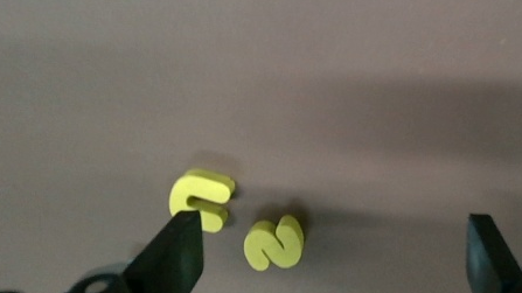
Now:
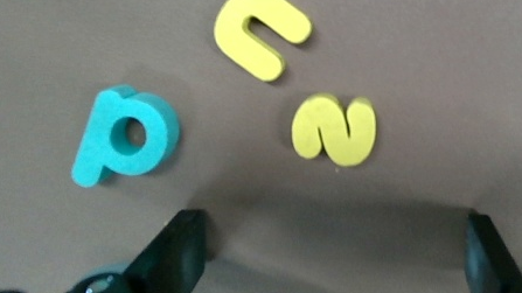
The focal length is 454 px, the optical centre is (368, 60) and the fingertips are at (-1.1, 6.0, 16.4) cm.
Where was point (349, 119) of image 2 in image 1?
[279, 237]
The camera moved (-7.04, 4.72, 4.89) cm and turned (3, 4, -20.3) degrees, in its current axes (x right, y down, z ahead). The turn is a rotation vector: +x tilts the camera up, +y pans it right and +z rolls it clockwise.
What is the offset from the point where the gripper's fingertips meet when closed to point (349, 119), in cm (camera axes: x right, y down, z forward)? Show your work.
In image 1: (279, 237)
Lens distortion: small
With the camera's turn undone = (279, 237) rotated by (-3, -4, 20.3) degrees = (181, 219)
Parallax in x = 181 - 349 = -168 px
Pixels from centre = 181 - 368 = -187 px
Depth = (focal length * move right - pixels from centre * move ahead) / parallax = (454 * (-7.04) - (-187) * 4.89) / (-168) = (-3196.16 - (-914.43)) / (-168) = -2281.73 / (-168) = 13.6 cm
Right of the camera = (x - centre x) * depth / focal length = (349 - 368) * 13.6 / 454 = -0.6 cm
Down from the camera = (y - centre y) * depth / focal length = (119 - 60) * 13.6 / 454 = 1.8 cm
Offset = (right, down, depth) - fingertips = (-0.6, 1.8, 13.6) - (-1.1, 6.0, 16.4) = (0.5, -4.2, -2.8) cm
Between the fingers? no
